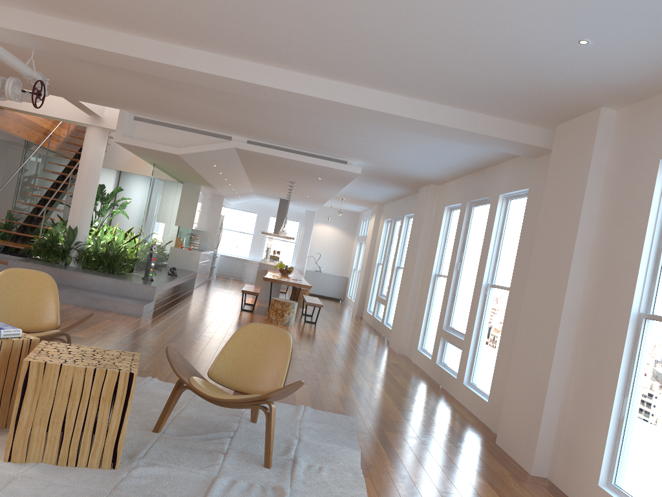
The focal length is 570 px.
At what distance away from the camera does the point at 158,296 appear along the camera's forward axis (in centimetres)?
1026

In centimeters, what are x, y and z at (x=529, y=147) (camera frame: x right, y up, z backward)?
(181, 92, -523)

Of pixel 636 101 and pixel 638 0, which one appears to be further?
pixel 636 101

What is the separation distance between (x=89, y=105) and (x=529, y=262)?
6408 mm

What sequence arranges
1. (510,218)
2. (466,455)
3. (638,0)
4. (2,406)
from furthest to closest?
1. (510,218)
2. (466,455)
3. (2,406)
4. (638,0)

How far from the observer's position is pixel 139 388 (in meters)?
4.49

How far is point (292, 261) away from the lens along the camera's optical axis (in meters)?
18.0

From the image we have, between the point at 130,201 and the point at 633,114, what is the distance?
10.7m

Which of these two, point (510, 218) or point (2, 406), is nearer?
point (2, 406)

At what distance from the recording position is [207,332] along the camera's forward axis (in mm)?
7542

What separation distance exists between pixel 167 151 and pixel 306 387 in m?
4.04

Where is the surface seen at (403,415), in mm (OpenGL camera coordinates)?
(668, -1535, -5267)

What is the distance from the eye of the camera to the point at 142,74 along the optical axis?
5656 millimetres

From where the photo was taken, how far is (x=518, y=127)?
510 centimetres

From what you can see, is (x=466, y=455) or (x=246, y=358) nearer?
(x=246, y=358)

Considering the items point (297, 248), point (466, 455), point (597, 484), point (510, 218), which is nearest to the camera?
point (597, 484)

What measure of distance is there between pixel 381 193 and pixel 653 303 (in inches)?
316

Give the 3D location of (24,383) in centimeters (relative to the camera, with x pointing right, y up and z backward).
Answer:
(-153, -67, -286)

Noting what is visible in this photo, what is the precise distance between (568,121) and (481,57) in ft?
4.57

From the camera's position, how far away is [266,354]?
159 inches

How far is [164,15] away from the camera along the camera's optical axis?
13.7 ft

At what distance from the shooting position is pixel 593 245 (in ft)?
14.0

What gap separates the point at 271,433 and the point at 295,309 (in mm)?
6268
